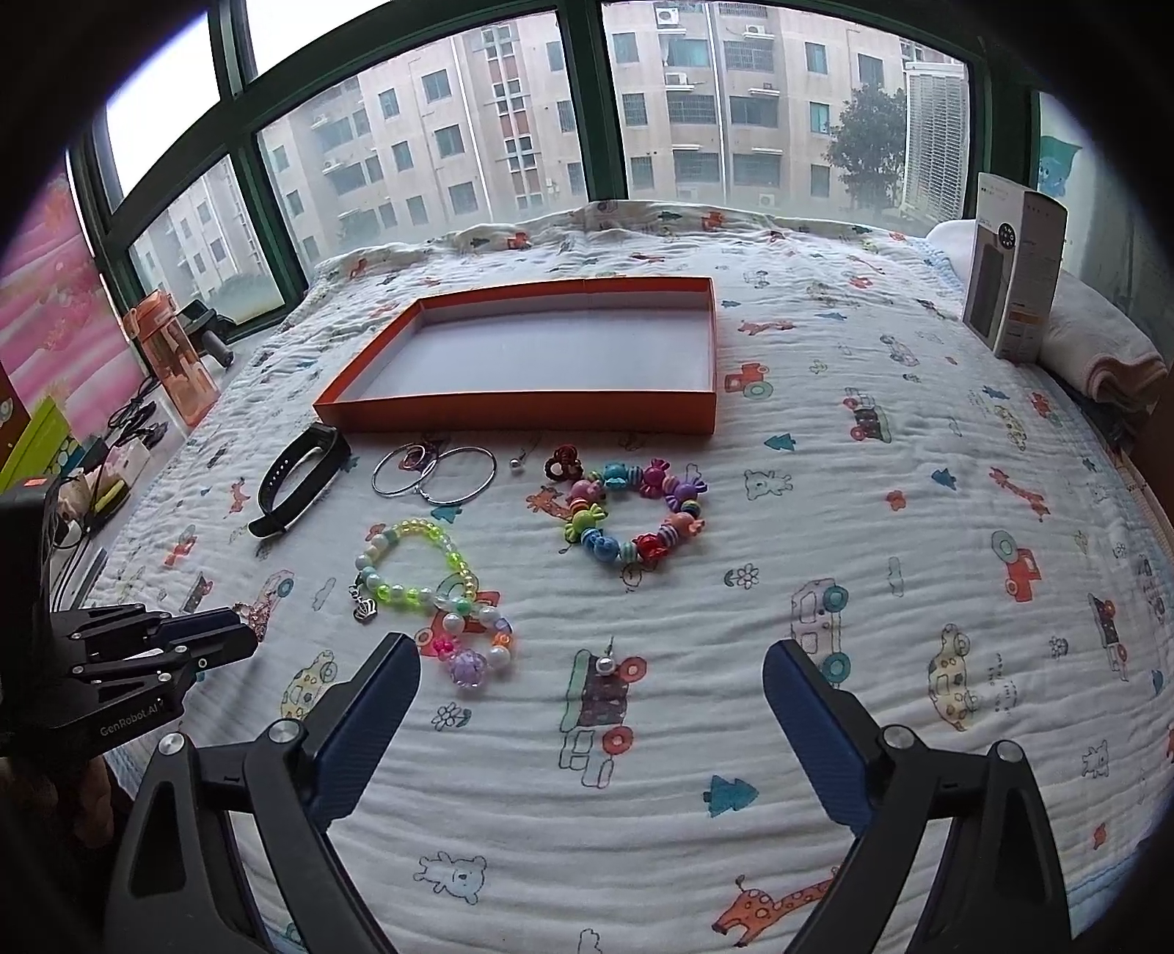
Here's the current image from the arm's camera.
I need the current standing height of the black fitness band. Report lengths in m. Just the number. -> 0.022
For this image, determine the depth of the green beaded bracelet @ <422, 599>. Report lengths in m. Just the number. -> 0.198
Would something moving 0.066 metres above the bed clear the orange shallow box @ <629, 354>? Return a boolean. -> True
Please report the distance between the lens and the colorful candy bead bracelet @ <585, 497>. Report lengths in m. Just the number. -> 0.228
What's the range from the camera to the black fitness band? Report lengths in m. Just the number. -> 0.244
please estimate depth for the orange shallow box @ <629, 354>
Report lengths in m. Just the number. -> 0.328
